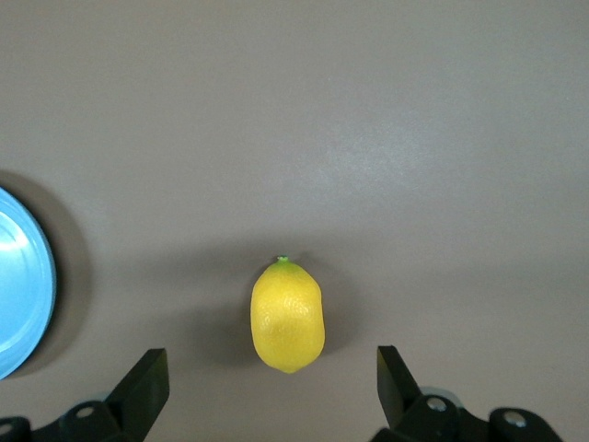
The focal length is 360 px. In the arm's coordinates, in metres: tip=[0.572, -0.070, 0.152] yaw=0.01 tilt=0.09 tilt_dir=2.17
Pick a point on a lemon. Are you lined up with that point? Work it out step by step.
Lemon: at (287, 310)
Where the gripper would land: (288, 296)
Gap right in the picture ≈ 0.000 m
Gap up in the picture ≈ -0.010 m
Picture right, in the arm's axes = (cos(yaw), sin(yaw)) = (cos(0.01), sin(0.01)) = (1.000, 0.010)
Picture up, in the arm's axes = (-sin(yaw), cos(yaw)) = (-0.010, 1.000)
Move = gap right × picture right + gap up × picture up = 0.000 × (1.000, 0.010) + (-0.010) × (-0.010, 1.000) = (0.000, -0.010) m
Goal = tip + move = (0.572, -0.070) + (0.000, -0.010) = (0.572, -0.080) m
Length of the move = √(0.000² + (-0.010)²) = 0.010 m
Lined up (within 0.02 m)? 0.010 < 0.02, so yes
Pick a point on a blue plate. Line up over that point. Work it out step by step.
Blue plate: at (28, 266)
Where the gripper would land: (288, 296)
Gap right in the picture ≈ -0.238 m
Gap up in the picture ≈ 0.017 m
Picture right, in the arm's axes = (cos(yaw), sin(yaw)) = (cos(0.01), sin(0.01)) = (1.000, 0.010)
Picture up, in the arm's axes = (-sin(yaw), cos(yaw)) = (-0.010, 1.000)
Move = gap right × picture right + gap up × picture up = -0.238 × (1.000, 0.010) + 0.017 × (-0.010, 1.000) = (-0.238, 0.015) m
Goal = tip + move = (0.572, -0.070) + (-0.238, 0.015) = (0.334, -0.055) m
Length of the move = √((-0.238)² + 0.015²) = 0.238 m
Lined up before moving (within 0.02 m)? 0.238 ≥ 0.02, so no
